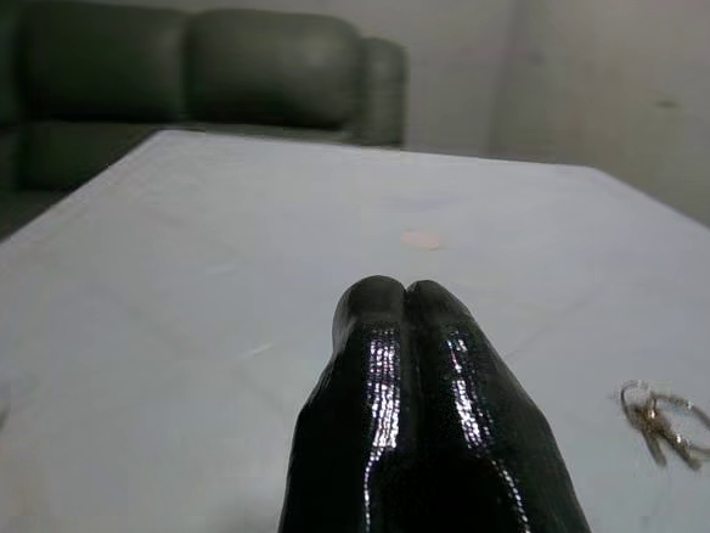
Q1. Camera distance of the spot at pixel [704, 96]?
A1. 819 mm

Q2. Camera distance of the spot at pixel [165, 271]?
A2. 396 mm

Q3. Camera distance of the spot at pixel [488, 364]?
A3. 69 mm

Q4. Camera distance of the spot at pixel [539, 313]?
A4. 386 mm

